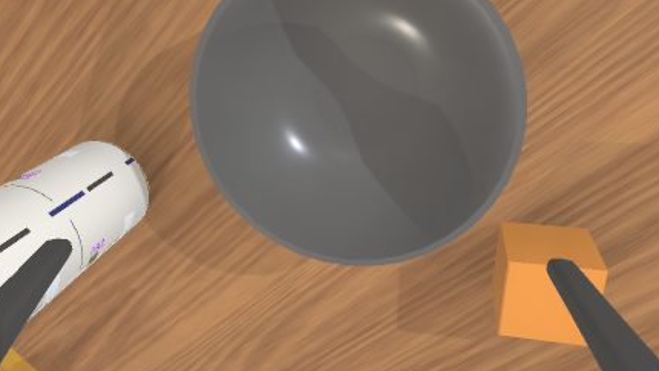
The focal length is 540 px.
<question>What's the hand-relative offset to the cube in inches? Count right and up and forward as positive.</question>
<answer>(+3.6, -3.2, +3.6)</answer>
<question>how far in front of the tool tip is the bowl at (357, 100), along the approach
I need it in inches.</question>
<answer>5.8</answer>
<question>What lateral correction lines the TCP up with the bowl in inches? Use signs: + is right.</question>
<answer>+0.8</answer>
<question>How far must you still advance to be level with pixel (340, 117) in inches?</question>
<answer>5.8</answer>
